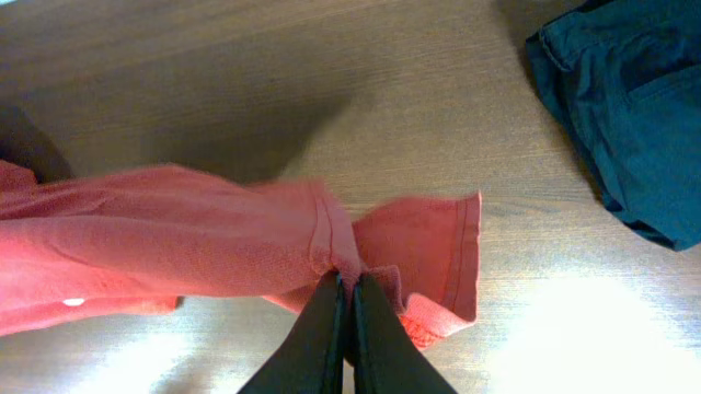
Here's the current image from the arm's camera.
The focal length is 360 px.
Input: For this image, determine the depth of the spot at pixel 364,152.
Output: 45.0 cm
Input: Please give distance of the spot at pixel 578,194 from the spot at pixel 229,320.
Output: 47.5 cm
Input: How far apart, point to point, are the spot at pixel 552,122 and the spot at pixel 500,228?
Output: 13.3 cm
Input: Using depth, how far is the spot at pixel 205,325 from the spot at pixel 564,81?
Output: 54.3 cm
